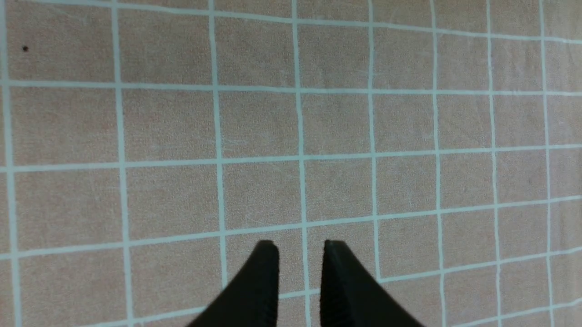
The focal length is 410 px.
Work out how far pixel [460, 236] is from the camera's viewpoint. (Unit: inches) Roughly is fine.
11 inches.
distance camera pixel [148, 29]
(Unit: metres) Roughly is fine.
0.21 metres.
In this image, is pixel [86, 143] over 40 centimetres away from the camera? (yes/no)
No.
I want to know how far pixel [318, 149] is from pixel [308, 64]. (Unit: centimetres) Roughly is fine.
5 centimetres.
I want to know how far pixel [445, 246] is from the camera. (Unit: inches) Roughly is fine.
11 inches.
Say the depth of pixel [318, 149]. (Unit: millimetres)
241 millimetres.
